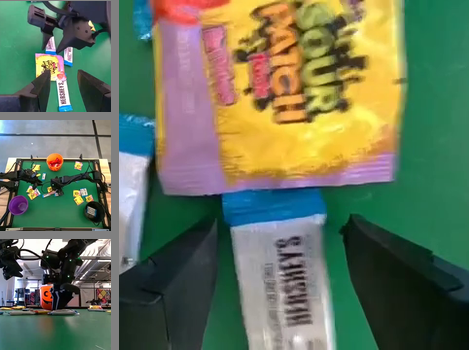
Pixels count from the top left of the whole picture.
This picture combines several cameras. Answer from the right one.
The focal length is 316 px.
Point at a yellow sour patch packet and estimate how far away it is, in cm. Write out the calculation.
Pixel: (279, 88)
Edges: (156, 98), (402, 98)
Size in the image = 402 - 156 = 246 px
True size ≈ 8.1 cm
Depth = focal length * true size / size in the image = 316 * 8.1 / 246 = 10.4 cm
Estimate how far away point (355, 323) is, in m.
0.117
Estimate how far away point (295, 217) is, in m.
0.103
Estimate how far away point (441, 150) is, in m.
0.115
